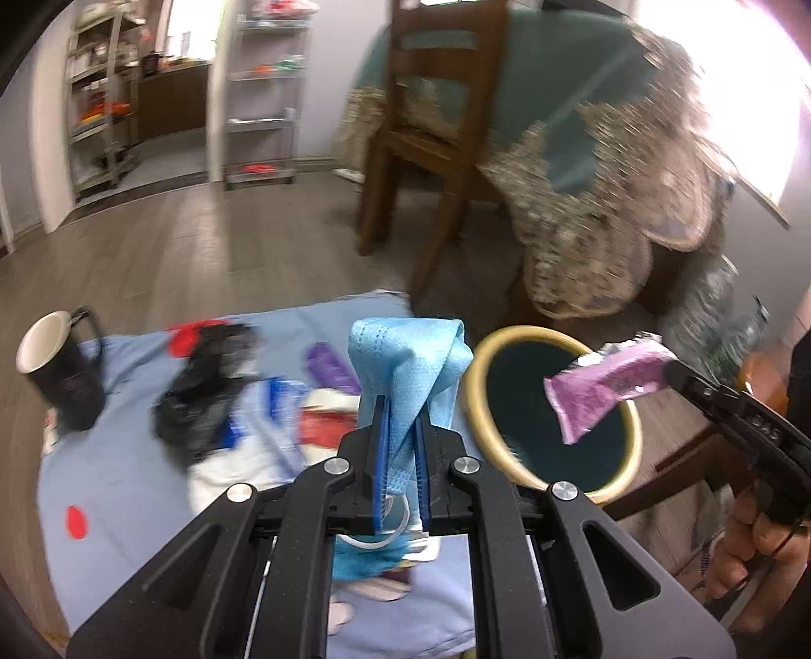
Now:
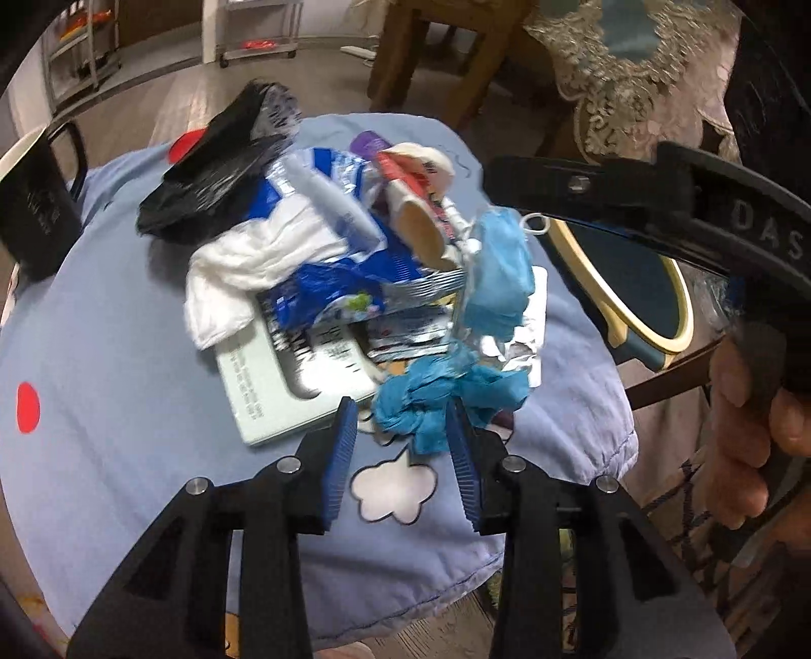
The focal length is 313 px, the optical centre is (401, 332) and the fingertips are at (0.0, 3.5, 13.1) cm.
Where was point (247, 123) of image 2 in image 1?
[215, 367]
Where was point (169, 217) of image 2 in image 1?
[173, 436]
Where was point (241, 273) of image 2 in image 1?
[220, 487]
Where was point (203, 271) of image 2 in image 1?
[198, 479]
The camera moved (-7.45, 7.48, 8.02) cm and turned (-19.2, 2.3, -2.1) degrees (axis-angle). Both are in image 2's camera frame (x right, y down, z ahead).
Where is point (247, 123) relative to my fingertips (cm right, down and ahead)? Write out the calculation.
Match in image 1: (215, 367)
Lens distortion: too large to triangulate
Depth by eye: about 13.8 cm
Right of the camera: about -9.2 cm
Down from the camera: about -12.4 cm
From the fingertips = (right, down, depth) - fingertips = (-9.2, -12.4, 13.8) - (0.0, 3.5, 13.1) = (-9.2, -15.9, 0.7) cm
Between the fingers? no
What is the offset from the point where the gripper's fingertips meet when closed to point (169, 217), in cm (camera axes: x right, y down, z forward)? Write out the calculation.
Match in image 1: (173, 436)
Lens distortion: too large to triangulate
Depth by eye: about 12.7 cm
Right of the camera: about -12.7 cm
Down from the camera: about -6.3 cm
From the fingertips = (right, down, depth) - fingertips = (-12.7, -6.3, 12.7) - (0.0, 3.5, 13.1) = (-12.7, -9.8, -0.4) cm
Between the fingers? no
